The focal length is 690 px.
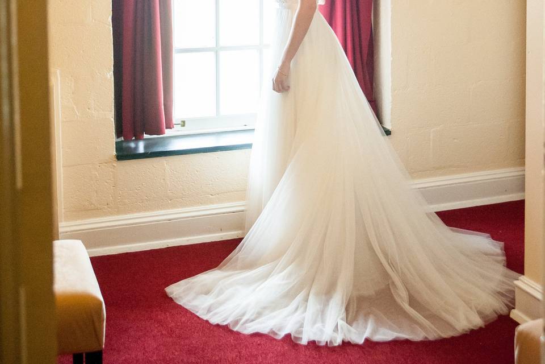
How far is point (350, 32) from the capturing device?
12.4 ft

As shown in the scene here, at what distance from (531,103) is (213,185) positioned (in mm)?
1730

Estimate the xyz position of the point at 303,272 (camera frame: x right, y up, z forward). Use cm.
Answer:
(12, -35, 267)

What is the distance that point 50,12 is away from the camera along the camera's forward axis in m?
3.10

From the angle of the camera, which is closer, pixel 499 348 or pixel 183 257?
pixel 499 348

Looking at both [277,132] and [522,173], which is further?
[522,173]

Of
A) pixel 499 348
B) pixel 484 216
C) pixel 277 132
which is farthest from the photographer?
pixel 484 216

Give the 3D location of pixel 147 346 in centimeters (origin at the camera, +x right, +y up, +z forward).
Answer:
(-44, -58, 246)

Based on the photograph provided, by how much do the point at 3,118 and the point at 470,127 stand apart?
3.73 m

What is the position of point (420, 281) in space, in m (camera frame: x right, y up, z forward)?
(0.56, -0.38, 2.62)

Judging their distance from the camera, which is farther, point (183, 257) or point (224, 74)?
point (224, 74)

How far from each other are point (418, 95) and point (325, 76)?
120 cm

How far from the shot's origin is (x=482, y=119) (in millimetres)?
4066

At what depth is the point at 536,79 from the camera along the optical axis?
2.34 metres

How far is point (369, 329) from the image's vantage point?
8.04ft

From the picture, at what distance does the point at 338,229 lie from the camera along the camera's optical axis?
2.68 meters

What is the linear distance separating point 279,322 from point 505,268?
1046 millimetres

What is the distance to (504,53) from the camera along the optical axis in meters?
4.02

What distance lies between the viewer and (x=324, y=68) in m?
2.89

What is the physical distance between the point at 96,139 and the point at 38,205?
2727 millimetres

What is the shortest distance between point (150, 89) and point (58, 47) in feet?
1.68

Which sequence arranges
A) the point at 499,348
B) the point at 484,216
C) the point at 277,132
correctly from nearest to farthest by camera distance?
the point at 499,348 → the point at 277,132 → the point at 484,216

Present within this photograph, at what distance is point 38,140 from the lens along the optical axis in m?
0.65
